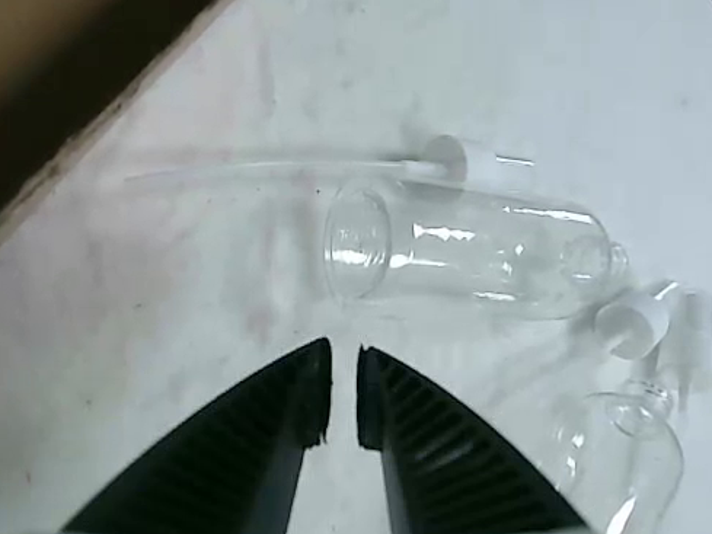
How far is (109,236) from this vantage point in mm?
167

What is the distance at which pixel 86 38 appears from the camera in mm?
172

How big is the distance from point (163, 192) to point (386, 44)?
0.349 feet

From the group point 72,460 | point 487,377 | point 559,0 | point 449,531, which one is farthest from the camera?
point 559,0

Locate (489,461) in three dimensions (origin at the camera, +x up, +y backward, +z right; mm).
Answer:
(-30, -100, 20)

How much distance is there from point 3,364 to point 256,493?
86 mm

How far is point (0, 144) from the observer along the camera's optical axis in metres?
0.154

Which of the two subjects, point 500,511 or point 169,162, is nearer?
point 500,511

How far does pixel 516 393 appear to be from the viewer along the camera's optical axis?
0.230 meters

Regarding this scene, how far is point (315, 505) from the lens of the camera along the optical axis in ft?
0.589

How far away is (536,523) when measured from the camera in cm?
8.6

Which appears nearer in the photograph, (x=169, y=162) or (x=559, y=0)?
(x=169, y=162)

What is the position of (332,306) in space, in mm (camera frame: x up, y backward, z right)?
(-12, -197, -7)

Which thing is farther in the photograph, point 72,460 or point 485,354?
point 485,354

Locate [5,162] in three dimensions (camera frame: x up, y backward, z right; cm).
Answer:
(2.4, -15.4, -8.1)

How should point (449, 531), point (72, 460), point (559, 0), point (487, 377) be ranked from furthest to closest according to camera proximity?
point (559, 0) → point (487, 377) → point (72, 460) → point (449, 531)

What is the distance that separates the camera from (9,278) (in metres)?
0.152

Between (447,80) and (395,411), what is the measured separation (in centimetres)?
16.9

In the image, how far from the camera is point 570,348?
0.824 ft

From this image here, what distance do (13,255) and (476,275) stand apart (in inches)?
5.70

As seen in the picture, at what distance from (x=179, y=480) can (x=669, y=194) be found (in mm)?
296

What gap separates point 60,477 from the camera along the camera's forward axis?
0.487 feet

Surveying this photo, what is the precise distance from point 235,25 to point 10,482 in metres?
0.140
